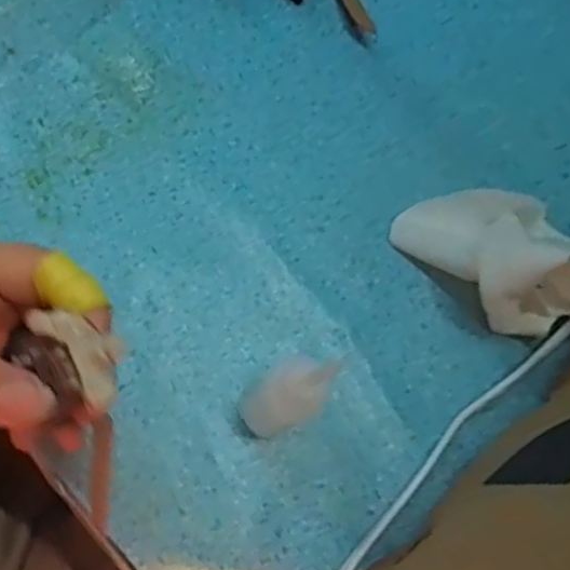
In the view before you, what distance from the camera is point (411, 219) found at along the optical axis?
0.334 m

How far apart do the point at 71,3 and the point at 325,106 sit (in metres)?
0.142

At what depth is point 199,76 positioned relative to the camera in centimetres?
34.0

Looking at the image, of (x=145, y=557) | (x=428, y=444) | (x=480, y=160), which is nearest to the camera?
(x=145, y=557)

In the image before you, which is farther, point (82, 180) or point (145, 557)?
point (82, 180)

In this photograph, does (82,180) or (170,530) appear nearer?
(170,530)

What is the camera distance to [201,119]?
33.5 cm

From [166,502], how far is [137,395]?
4.6 cm

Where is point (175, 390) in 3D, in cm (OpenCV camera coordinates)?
(-4.9, 4.6, 29.6)

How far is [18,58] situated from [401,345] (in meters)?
0.233

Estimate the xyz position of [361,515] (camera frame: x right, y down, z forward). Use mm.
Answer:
(29, 95, 297)

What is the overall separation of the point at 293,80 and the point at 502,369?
17.0 centimetres

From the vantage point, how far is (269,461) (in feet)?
0.969

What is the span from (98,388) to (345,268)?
157 millimetres

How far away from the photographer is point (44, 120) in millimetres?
318

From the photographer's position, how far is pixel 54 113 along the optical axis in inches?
12.60

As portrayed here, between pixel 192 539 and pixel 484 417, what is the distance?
0.450 ft

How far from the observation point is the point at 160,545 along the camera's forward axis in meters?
0.277

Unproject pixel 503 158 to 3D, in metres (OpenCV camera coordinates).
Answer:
(0.105, -0.064, 0.361)

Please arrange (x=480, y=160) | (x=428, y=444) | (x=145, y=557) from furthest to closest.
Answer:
1. (x=480, y=160)
2. (x=428, y=444)
3. (x=145, y=557)

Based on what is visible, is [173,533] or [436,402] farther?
[436,402]

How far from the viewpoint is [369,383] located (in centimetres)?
31.4

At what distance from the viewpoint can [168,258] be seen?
12.24 inches
